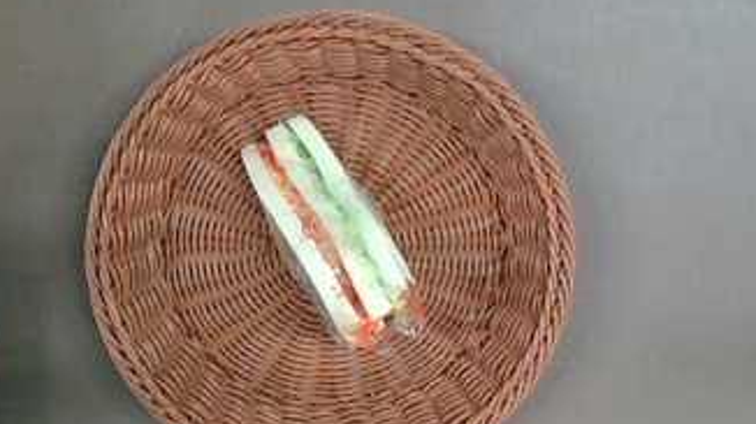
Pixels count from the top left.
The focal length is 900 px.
Operator: If someone wrote a minus sign in front of their answer for the length of the basket at (216, 337) minus the length of the sandwich, did they err?
Robot: yes
Operator: If a camera held a short fixed distance away must tile images to capture a whole object, which of the sandwich or the basket at (216, 337) would need more tiles?
Robot: the basket
Operator: To drag the basket at (216, 337) toward the middle of the image, which side of it do you hold, left or right?
Robot: right
Operator: Drag the basket at (216, 337) horizontally toward the nearest side edge of the frame. Which of its sides is at the front, right or left?
Robot: left
